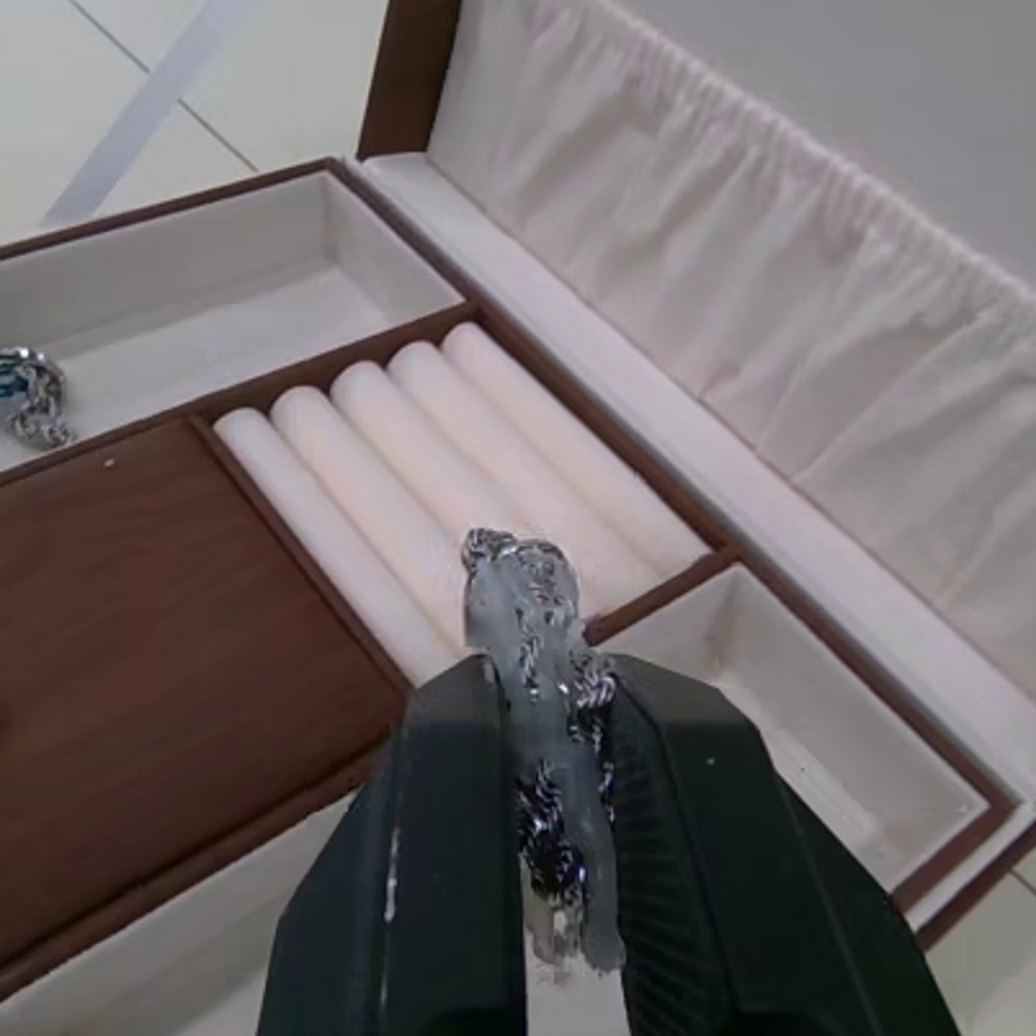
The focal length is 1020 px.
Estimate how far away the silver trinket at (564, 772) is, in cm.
9.8
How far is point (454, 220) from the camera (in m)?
0.264
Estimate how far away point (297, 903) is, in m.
0.069
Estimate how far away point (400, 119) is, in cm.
27.4
